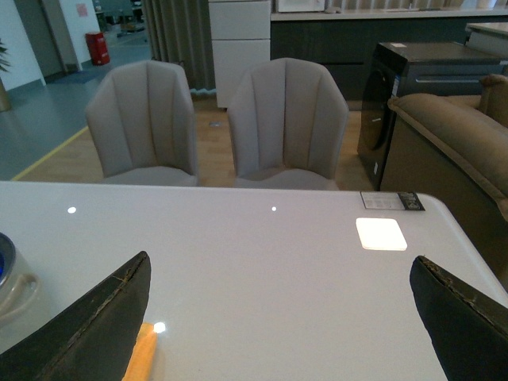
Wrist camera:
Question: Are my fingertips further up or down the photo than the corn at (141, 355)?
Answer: In the photo, the fingertips appear further up.

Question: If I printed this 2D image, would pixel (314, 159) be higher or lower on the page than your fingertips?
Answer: Pixel (314, 159) is higher in the 2D image.

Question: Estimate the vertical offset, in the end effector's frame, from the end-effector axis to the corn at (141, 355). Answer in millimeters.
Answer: It's 309 mm down.

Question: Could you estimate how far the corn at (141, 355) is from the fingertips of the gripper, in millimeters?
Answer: About 383 mm from the corn at (141, 355).

